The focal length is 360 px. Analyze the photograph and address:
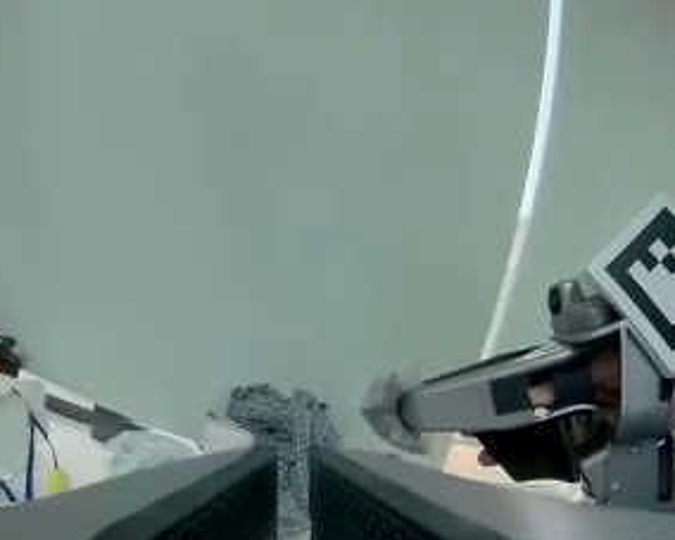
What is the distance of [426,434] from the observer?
0.670 ft

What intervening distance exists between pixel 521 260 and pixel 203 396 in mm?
798

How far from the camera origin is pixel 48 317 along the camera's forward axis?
0.682m

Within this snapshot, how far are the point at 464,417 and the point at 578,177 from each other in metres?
0.888

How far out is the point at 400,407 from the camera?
0.681ft

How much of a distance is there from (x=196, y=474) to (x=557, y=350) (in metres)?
0.184

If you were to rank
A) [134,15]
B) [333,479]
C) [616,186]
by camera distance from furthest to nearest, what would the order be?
[616,186] > [134,15] > [333,479]

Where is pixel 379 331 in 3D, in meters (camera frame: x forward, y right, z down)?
(0.778, 0.091, 0.134)

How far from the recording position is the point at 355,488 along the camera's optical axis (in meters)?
0.085

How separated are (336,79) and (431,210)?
0.347 metres

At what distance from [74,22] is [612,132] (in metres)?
1.388

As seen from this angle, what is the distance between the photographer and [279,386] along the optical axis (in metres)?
0.757

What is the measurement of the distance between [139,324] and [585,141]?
116.9cm

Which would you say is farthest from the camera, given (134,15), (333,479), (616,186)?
(616,186)

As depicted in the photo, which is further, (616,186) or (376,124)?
(616,186)

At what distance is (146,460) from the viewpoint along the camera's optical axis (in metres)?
0.625

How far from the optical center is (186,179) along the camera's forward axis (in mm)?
695

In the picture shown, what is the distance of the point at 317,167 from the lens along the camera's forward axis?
28.68 inches

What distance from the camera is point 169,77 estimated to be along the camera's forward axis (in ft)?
2.192

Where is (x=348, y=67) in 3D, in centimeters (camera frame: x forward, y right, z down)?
(71.8, 3.0, -43.6)

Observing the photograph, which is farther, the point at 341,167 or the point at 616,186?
the point at 616,186

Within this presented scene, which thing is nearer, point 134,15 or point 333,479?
point 333,479

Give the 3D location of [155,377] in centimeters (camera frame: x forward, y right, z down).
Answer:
(72.6, -40.4, 24.4)
